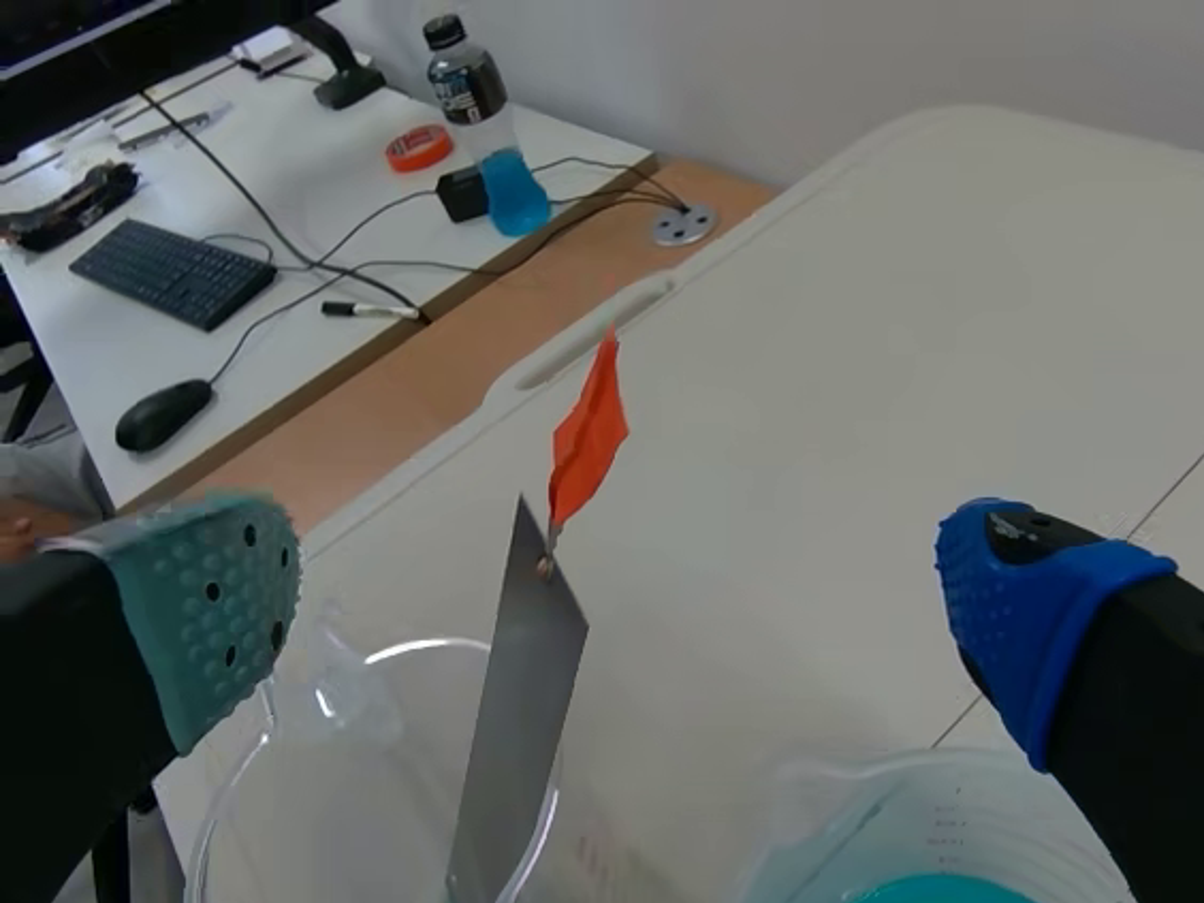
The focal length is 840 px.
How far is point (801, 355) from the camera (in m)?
0.39
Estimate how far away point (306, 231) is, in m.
1.04
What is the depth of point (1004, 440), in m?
0.33
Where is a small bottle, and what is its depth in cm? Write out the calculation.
Location: (462, 73)
Edge pixels: (456, 136), (510, 114)
Size in the image = √((510 − 456)² + (136 − 114)²) = 58 px
Actual size ≈ 5.9 cm
Distance from the camera = focal length × actual size / size in the image = 840 × 5.9 / 58 = 85.4 cm
